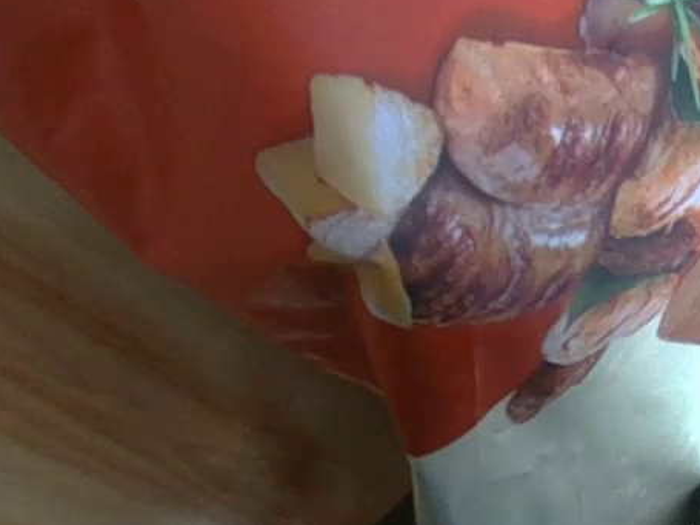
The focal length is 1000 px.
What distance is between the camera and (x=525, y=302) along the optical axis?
10.5 cm

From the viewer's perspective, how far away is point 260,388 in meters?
0.14

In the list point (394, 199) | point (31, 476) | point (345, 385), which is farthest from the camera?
point (345, 385)

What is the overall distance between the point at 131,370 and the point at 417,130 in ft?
0.17

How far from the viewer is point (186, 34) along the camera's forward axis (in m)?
0.10

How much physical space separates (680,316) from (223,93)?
5.6 centimetres

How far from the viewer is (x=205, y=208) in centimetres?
10.4

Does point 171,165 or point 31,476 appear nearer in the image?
point 171,165

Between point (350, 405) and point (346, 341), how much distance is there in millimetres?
33

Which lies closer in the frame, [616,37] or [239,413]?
[616,37]

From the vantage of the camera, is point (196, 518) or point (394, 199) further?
point (196, 518)

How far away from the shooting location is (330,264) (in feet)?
0.34

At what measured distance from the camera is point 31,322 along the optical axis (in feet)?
0.40

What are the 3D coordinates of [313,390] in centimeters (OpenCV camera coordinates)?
(-0.5, 1.8, 14.4)

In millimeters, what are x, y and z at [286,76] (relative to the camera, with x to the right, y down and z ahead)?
(-5, -16, 95)

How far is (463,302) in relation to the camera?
0.340ft

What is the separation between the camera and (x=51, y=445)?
125mm

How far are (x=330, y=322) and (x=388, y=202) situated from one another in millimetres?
21

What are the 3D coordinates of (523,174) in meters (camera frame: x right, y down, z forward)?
(0.017, -0.009, 0.100)

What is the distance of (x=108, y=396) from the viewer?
5.04 inches

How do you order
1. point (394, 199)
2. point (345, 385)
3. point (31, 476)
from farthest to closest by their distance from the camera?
point (345, 385) > point (31, 476) > point (394, 199)
